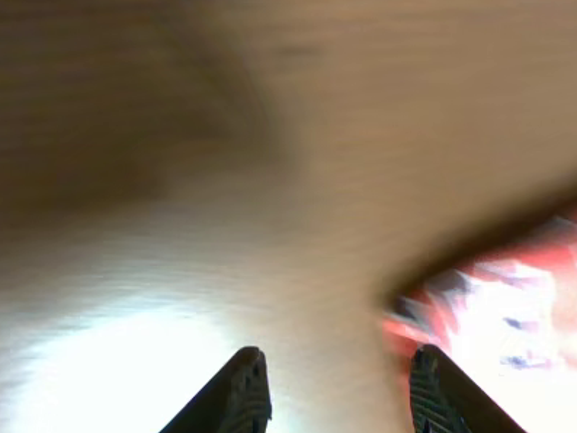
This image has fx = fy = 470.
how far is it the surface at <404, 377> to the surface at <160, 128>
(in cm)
13.1

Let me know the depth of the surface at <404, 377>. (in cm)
18.7

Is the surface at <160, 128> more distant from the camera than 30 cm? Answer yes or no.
no

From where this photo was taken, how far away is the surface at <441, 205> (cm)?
18.4

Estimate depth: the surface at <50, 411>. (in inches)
5.4

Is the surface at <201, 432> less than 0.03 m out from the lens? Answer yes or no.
no

